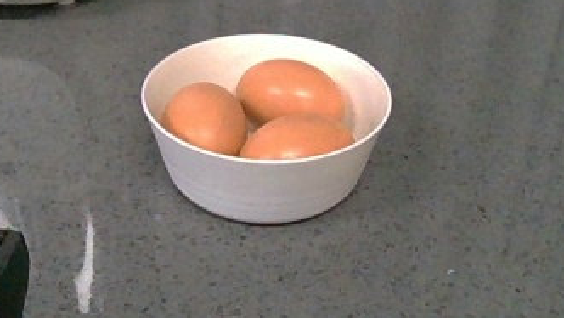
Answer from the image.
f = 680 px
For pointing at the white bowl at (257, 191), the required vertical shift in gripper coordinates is down.
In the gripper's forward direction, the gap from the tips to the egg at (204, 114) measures 194 millimeters.
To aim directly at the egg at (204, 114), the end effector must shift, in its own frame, down.
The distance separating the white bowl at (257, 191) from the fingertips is 190 millimeters.
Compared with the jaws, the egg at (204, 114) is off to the left.
